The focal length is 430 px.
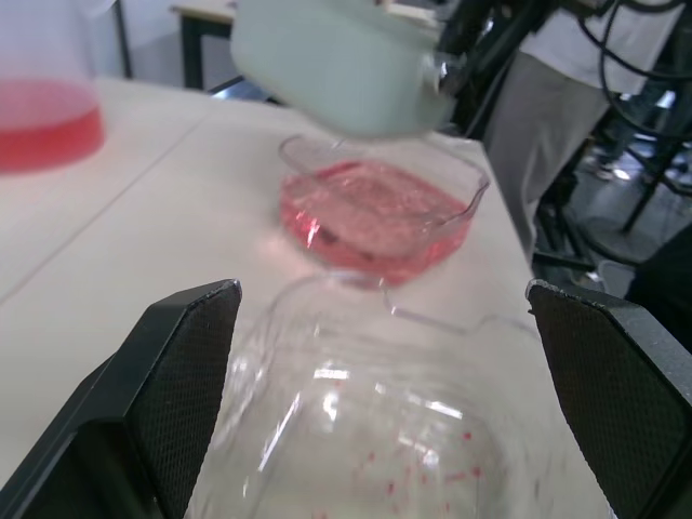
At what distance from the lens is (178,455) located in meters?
0.07

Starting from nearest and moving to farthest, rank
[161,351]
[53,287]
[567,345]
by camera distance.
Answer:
[161,351] < [567,345] < [53,287]

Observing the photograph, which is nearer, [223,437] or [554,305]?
[554,305]

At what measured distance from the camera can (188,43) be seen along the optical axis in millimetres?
1210

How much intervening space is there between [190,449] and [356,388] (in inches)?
7.76

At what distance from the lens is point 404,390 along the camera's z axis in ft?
0.86

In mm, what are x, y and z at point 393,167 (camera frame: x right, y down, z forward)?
(48, -96, 443)

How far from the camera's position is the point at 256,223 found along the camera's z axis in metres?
0.38

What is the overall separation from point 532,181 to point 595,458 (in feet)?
3.48

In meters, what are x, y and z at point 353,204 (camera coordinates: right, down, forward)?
(0.005, -0.039, 0.306)

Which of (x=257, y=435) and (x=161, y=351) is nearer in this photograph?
(x=161, y=351)

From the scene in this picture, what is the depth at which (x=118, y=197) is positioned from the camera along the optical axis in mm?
390

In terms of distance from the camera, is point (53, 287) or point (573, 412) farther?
point (53, 287)

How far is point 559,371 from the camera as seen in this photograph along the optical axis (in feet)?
0.29

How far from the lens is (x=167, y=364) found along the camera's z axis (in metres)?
0.06

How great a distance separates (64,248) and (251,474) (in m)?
0.24

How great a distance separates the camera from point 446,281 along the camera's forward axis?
36.1 centimetres

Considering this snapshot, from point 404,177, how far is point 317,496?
1.026ft

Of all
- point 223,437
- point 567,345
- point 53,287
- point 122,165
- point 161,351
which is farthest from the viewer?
point 122,165

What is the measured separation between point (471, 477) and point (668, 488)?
18.6 cm

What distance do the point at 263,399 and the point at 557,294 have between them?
193 millimetres

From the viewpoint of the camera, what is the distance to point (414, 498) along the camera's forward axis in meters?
0.21

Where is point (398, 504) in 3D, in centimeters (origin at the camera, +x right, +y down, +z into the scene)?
(2.6, 12.2, 21.0)
